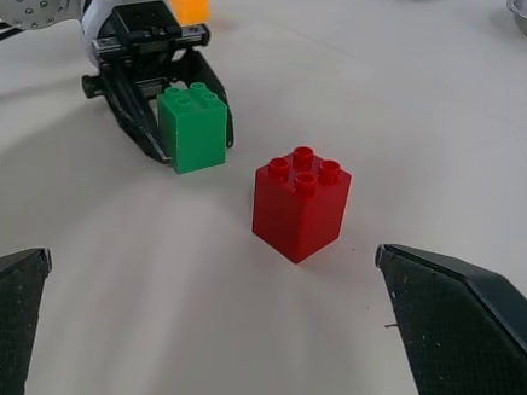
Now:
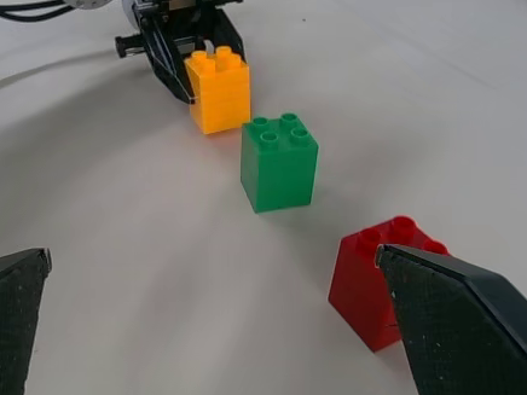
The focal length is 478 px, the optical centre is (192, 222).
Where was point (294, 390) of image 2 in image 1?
[236, 299]
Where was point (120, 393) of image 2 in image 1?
[84, 328]
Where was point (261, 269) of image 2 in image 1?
[192, 216]
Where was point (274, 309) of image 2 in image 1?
[209, 244]
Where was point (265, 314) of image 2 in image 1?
[201, 248]
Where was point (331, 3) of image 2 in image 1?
[217, 4]
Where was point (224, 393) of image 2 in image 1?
[177, 312]
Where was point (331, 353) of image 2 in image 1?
[262, 267]
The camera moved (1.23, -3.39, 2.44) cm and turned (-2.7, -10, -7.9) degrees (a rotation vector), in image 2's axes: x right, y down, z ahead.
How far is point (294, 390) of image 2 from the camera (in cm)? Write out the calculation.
Same point in image 1: (236, 299)
Lens distortion: small
Corrected for the turn = (236, 299) rotated by (2.7, 10, 7.9) degrees = (312, 289)
Parallax in y = 289 - 390 = -101 px
Pixels from centre = 289 - 222 = 67 px
Depth = (focal length * move down - pixels from centre * move ahead) / parallax = (478 * (-3.39) - 67 * 2.44) / (-101) = (-1620.42 - 163.48) / (-101) = -1783.9 / (-101) = 17.7 cm
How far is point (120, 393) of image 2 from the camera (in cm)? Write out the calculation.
Same point in image 1: (84, 328)
Lens distortion: small
Corrected for the turn = (84, 328) rotated by (2.7, 10, 7.9) degrees = (158, 293)
Parallax in y = 293 - 393 = -100 px
Pixels from centre = 293 - 222 = 71 px
Depth = (focal length * move down - pixels from centre * move ahead) / parallax = (478 * (-3.39) - 71 * 2.44) / (-100) = (-1620.42 - 173.24) / (-100) = -1793.66 / (-100) = 17.9 cm
